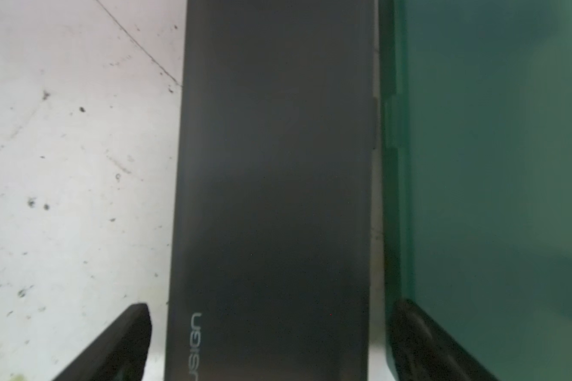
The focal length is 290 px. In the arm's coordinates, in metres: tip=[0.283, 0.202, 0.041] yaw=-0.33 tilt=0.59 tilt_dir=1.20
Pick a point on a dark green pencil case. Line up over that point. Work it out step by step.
Dark green pencil case: at (484, 124)
Spot straight below the gripper: (269, 315)
Error right in the picture ≈ 0.076 m
Error up in the picture ≈ 0.062 m
Picture right, in the arm's axes = (cos(yaw), sin(yaw)) = (cos(-0.33), sin(-0.33)) = (0.946, -0.324)
Picture up, in the arm's axes = (-sin(yaw), cos(yaw)) = (0.324, 0.946)
Move = error right * picture right + error up * picture up = 0.076 * (0.946, -0.324) + 0.062 * (0.324, 0.946) = (0.092, 0.034) m
Goal = tip + move = (0.283, 0.202) + (0.092, 0.034) = (0.375, 0.236) m
Length of the move = sqrt(0.092^2 + 0.034^2) = 0.098 m
Lined up already (within 0.02 m)? 0.098 >= 0.02, so no
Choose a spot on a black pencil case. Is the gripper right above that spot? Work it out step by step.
Black pencil case: at (279, 124)
Spot straight below the gripper: (269, 315)
Error right in the picture ≈ 0.003 m
Error up in the picture ≈ 0.061 m
Picture right, in the arm's axes = (cos(yaw), sin(yaw)) = (cos(-0.33), sin(-0.33)) = (0.946, -0.324)
Picture up, in the arm's axes = (-sin(yaw), cos(yaw)) = (0.324, 0.946)
Move = error right * picture right + error up * picture up = 0.003 * (0.946, -0.324) + 0.061 * (0.324, 0.946) = (0.023, 0.057) m
Goal = tip + move = (0.283, 0.202) + (0.023, 0.057) = (0.306, 0.259) m
Length of the move = sqrt(0.023^2 + 0.057^2) = 0.061 m
Lined up (within 0.02 m)? 0.061 >= 0.02, so no
